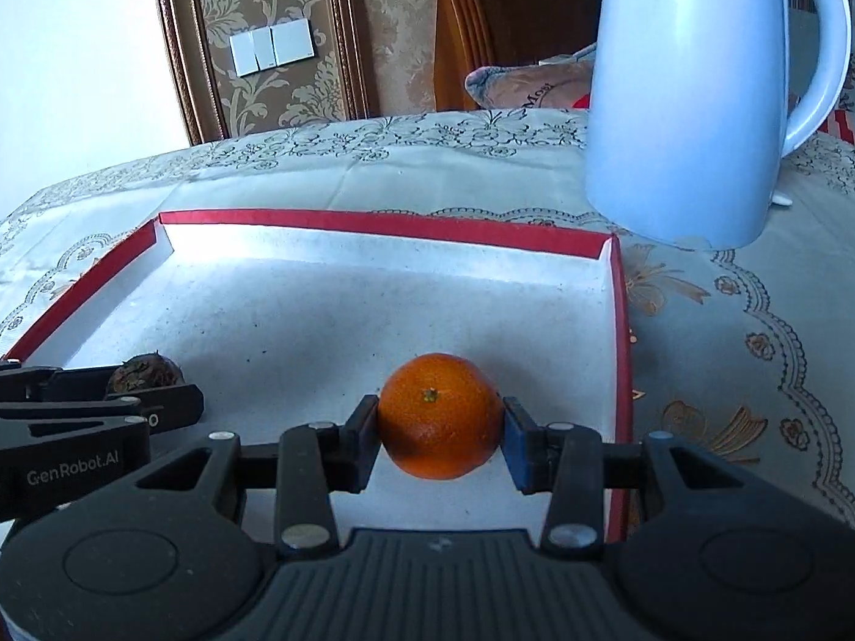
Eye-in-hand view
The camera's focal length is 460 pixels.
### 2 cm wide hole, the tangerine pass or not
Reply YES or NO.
NO

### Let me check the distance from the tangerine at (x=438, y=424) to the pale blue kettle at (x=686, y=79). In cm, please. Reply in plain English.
Looks like 24.2 cm.

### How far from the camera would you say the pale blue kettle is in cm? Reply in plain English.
Estimated at 22.1 cm.

